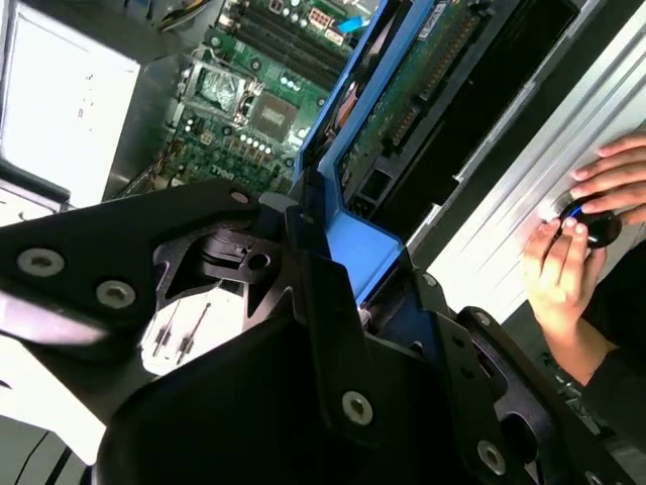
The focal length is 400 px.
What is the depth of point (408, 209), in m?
0.136
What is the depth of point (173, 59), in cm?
32.9
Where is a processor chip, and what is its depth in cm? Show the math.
Location: (275, 115)
Endpoints: (255, 108), (290, 125)
Apparent size = sqrt((290 - 255)^2 + (125 - 108)^2) = 39 px
True size: about 4.0 cm
Depth = focal length * true size / apparent size = 400 * 4.0 / 39 = 41.0 cm
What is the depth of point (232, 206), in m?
0.106
